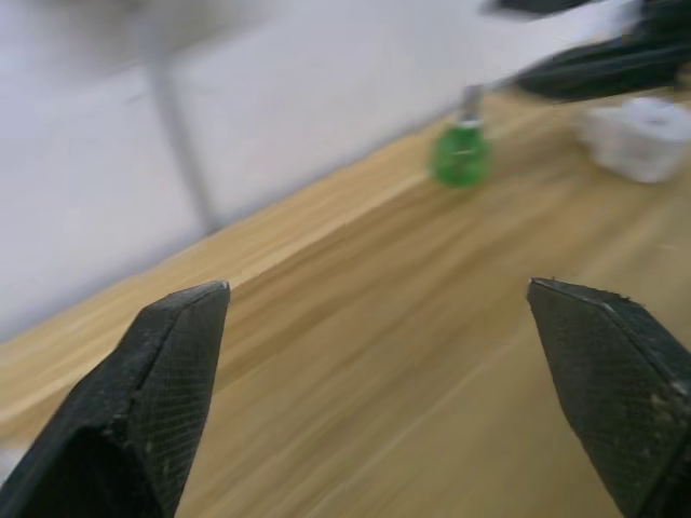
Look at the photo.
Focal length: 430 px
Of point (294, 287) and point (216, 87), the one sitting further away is point (294, 287).
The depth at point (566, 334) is 8.6 cm.
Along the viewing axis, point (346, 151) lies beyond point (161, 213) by 8.9 cm.
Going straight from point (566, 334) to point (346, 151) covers 31.2 cm.
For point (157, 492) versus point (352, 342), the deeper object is point (352, 342).
